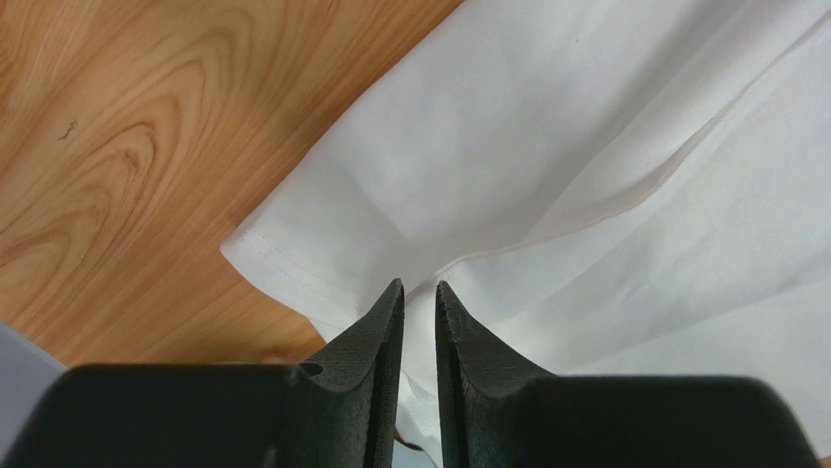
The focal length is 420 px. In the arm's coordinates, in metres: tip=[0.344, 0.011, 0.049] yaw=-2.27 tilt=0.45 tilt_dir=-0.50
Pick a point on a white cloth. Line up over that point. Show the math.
White cloth: pixel (575, 166)
Where the gripper would land: (428, 247)
Offset right in the image: about 0.056 m
Offset up in the image: about 0.037 m
Image right, in the arm's axes = (cos(yaw), sin(yaw)) = (cos(-2.27), sin(-2.27)) = (-0.644, -0.765)
Image up, in the arm's axes = (-sin(yaw), cos(yaw)) = (0.765, -0.644)
Move = offset right * image right + offset up * image up = 0.056 * (-0.644, -0.765) + 0.037 * (0.765, -0.644) = (-0.008, -0.067) m
Target = tip + move = (0.344, 0.011) + (-0.008, -0.067) = (0.336, -0.056) m
Length of the move = sqrt((-0.008)^2 + (-0.067)^2) = 0.067 m
Lined up to begin with (within 0.02 m)? 0.067 >= 0.02, so no
